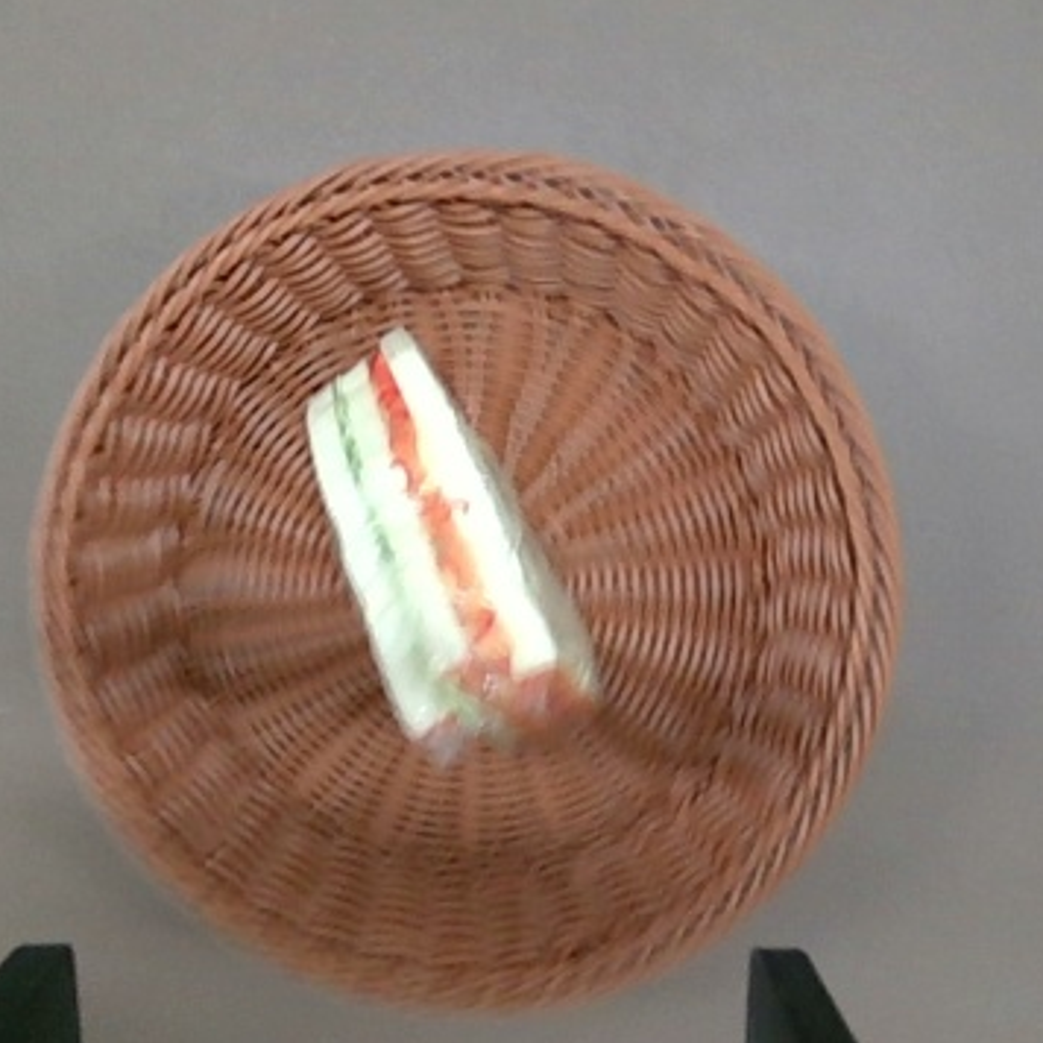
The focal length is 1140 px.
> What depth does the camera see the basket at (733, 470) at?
The depth is 41.8 centimetres.
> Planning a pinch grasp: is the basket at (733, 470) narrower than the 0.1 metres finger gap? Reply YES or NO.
NO
